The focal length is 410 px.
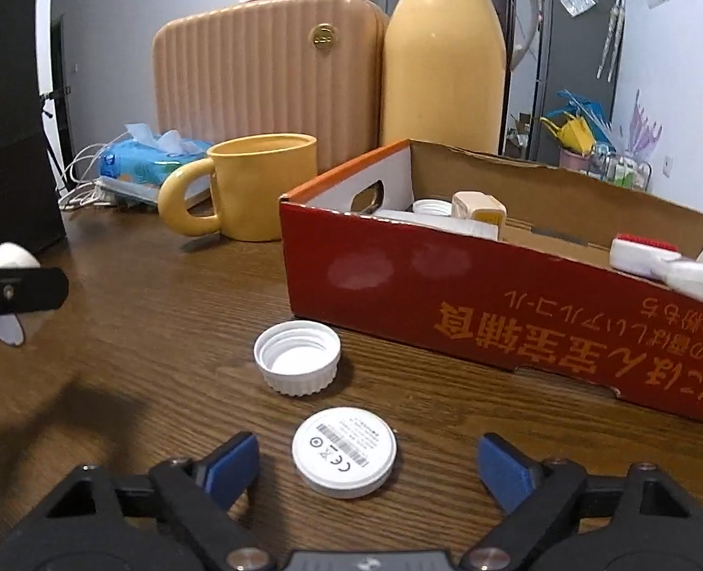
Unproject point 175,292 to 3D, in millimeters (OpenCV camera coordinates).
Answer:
(-122, 2, 268)

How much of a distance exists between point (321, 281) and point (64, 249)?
32.1cm

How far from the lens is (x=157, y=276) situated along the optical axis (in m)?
0.290

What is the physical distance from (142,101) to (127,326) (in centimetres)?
351.8

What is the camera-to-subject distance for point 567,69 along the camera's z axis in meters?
2.217

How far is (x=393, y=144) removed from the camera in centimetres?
34.0

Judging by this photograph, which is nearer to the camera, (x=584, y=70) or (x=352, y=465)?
(x=352, y=465)

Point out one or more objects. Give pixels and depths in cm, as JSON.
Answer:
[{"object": "red cardboard box", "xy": [480, 297], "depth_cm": 18.0}, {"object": "printed label", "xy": [347, 449], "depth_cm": 14.5}]

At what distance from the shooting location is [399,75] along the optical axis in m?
0.393

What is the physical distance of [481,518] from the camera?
0.126 metres

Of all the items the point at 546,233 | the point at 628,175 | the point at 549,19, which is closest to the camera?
the point at 546,233

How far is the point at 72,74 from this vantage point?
9.791ft

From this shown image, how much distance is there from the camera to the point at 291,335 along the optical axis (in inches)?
7.86

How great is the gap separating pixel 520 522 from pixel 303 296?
178 millimetres

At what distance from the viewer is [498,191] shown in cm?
36.4

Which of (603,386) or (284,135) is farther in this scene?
(284,135)

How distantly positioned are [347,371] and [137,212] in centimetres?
36.2

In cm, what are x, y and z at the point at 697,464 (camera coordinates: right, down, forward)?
(16.9, 8.0, 13.2)
